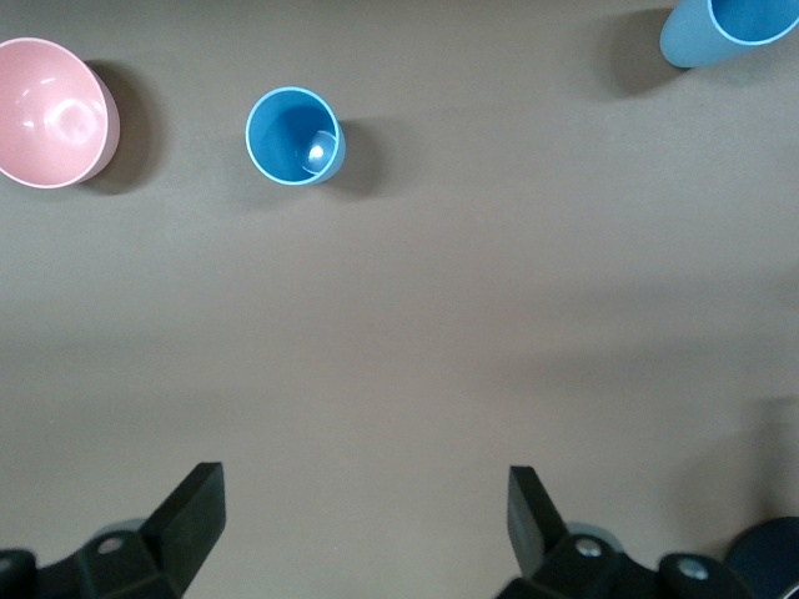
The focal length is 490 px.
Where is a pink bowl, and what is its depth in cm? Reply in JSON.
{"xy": [50, 114], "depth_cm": 49.3}
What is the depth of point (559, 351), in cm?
53.3
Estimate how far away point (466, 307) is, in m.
0.53
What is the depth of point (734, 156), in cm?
48.6
